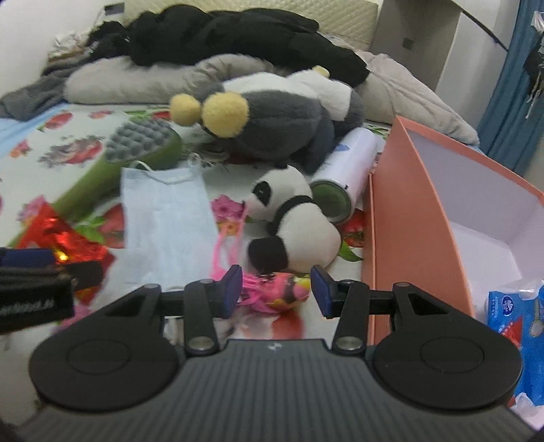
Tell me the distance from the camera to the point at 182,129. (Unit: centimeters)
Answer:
37.5 centimetres
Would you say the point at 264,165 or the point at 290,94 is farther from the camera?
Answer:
the point at 264,165
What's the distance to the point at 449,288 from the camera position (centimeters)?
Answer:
9.3 centimetres
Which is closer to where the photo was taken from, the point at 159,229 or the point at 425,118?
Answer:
the point at 159,229
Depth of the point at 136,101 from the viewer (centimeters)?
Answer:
43.2 centimetres
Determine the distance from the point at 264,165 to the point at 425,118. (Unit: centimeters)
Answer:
55.0 centimetres
